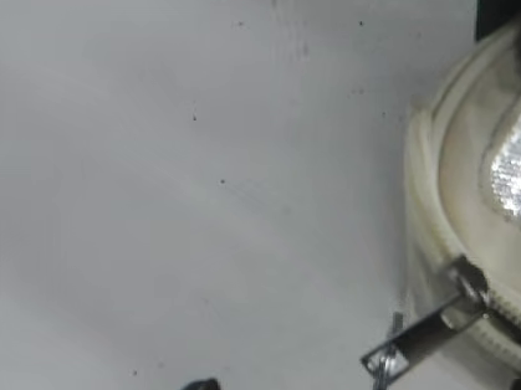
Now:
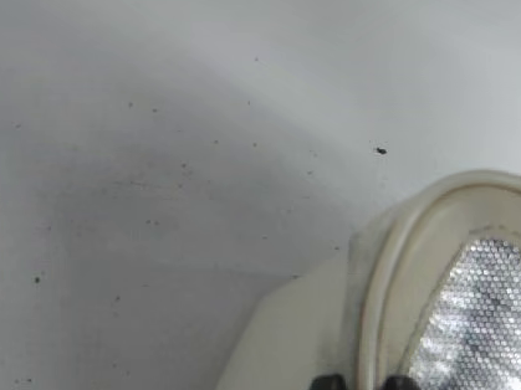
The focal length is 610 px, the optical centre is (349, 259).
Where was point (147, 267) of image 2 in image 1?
[447, 19]
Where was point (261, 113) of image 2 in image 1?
out of view
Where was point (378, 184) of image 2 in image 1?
out of view
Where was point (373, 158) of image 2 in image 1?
out of view
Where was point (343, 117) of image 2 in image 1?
out of view
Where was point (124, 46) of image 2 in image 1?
out of view
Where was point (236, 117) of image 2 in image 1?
out of view
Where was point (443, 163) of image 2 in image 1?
out of view
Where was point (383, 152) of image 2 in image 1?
out of view
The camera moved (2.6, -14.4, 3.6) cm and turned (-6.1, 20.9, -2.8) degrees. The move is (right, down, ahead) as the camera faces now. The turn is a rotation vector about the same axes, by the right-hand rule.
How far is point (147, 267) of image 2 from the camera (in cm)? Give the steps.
Same point in image 1: (447, 19)
Lens distortion: small
Corrected for the turn = (447, 19) rotated by (6.1, -20.9, 2.8) degrees = (235, -62)
Shift in y = -62 - 267 = -329 px
Pixels from centre = -62 - 259 = -321 px
Depth = (focal length · move down - pixels from centre · move ahead) / shift = (610 · (-14.4) - (-321) · 3.6) / (-329) = (-8784 - (-1155.6)) / (-329) = -7628.4 / (-329) = 23.2 cm
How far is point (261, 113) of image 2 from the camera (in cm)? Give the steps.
Same point in image 1: out of view, so can't triangulate
Depth by eye ≈ 25.2 cm
